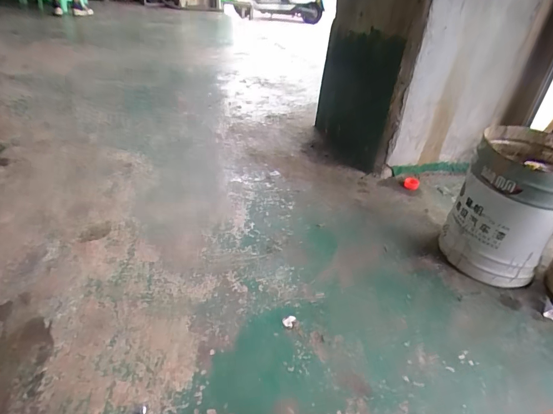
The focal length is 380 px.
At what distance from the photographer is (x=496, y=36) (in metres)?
1.216

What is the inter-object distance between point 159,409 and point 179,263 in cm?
37.0

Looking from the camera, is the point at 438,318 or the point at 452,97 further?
the point at 452,97

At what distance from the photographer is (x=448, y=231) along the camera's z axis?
105.7 centimetres

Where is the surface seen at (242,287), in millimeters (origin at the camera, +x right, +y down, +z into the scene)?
(-85, 197, 920)

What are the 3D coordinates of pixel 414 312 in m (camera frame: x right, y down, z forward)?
(0.321, 0.247, 0.894)

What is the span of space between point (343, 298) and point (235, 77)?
1799mm

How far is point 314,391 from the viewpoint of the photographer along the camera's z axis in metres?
0.723

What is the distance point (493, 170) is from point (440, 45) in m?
0.526

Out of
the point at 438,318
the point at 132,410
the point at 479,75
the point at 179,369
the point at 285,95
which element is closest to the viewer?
the point at 132,410

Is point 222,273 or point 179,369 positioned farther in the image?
point 222,273

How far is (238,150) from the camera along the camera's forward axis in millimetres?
1550

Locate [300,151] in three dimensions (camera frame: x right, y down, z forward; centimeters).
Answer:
(10.3, -23.7, 161.3)

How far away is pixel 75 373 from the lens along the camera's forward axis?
2.311 ft

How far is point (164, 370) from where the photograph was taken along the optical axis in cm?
72.3

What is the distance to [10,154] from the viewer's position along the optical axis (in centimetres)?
135.1

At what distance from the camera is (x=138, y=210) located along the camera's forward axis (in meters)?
1.159

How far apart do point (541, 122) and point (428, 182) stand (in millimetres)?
447

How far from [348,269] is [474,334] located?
31.2 cm

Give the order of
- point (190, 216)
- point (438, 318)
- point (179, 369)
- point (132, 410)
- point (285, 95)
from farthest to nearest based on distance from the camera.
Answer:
point (285, 95), point (190, 216), point (438, 318), point (179, 369), point (132, 410)

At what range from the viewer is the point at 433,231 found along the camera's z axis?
3.795 ft

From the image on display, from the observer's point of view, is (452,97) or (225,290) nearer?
(225,290)

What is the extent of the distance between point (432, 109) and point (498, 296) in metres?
0.655
